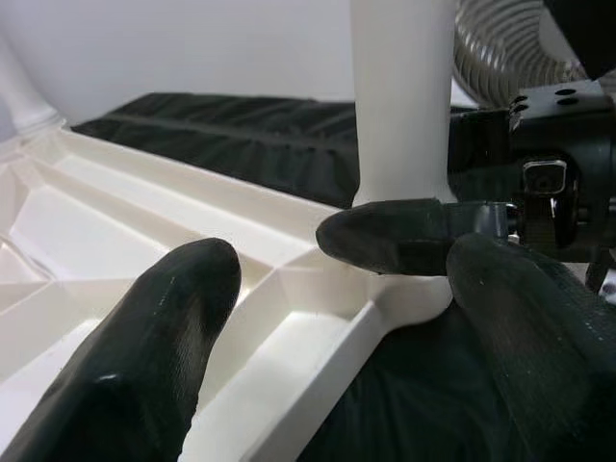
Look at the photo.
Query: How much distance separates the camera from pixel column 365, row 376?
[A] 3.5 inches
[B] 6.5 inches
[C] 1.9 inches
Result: B
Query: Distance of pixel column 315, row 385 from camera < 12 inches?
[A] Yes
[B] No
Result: A
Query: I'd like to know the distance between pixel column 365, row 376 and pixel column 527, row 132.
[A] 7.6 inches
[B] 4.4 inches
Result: B
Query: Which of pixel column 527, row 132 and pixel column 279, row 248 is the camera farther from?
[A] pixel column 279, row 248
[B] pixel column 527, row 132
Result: A
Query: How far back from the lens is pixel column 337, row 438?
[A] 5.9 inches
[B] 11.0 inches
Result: A
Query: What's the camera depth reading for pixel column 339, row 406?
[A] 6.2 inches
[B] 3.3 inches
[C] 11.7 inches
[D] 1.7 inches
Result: A
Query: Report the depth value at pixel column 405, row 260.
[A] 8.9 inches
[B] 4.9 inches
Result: B
